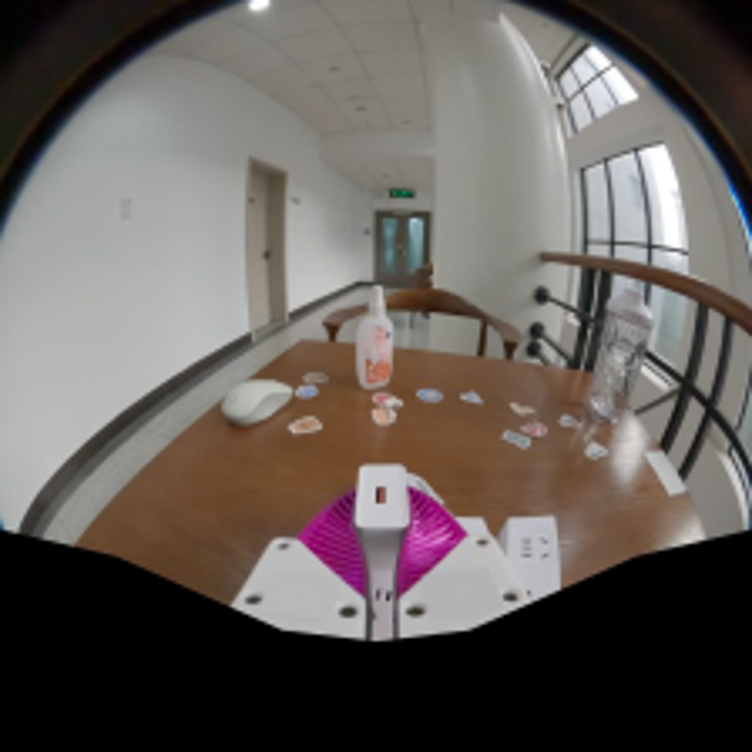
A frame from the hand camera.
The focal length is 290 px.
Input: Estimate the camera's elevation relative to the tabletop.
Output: The camera is at 20 centimeters.
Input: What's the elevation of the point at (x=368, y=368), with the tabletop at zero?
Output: Its height is 4 centimeters.
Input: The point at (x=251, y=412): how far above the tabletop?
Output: It's 2 centimeters up.
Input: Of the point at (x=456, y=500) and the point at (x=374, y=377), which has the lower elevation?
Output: It's the point at (x=456, y=500).
